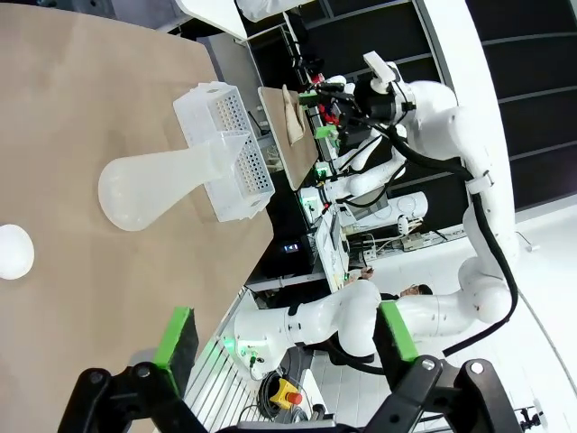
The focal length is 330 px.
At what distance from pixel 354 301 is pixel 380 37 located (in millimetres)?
4098

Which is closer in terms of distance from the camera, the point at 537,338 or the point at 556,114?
the point at 537,338

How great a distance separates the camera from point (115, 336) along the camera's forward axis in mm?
344

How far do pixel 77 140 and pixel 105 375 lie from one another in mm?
374

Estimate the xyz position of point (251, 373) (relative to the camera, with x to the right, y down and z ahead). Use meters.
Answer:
(-0.096, 0.410, 0.817)

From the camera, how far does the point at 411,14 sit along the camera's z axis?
3.494 m

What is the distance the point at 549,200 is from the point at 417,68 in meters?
2.748

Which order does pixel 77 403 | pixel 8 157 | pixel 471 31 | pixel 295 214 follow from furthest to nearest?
pixel 471 31 > pixel 295 214 > pixel 8 157 > pixel 77 403

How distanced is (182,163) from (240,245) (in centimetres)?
38.2

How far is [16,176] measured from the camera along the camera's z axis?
25.8 centimetres

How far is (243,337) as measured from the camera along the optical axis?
0.826 metres

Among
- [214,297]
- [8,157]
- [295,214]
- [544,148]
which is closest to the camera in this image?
[8,157]

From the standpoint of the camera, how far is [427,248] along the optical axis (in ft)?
14.354

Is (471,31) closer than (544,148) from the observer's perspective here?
Yes

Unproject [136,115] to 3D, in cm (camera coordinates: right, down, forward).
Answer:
(-25.0, -17.6, 48.3)

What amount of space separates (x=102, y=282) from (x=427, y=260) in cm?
433.3

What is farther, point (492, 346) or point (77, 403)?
point (492, 346)

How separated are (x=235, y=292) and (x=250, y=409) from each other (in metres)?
0.411

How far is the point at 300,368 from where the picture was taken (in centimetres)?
112.7

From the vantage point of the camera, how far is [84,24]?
1.226 feet

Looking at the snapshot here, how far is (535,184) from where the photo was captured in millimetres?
3700

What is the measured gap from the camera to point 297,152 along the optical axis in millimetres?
2018

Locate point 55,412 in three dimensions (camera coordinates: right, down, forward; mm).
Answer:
(-234, 192, 226)
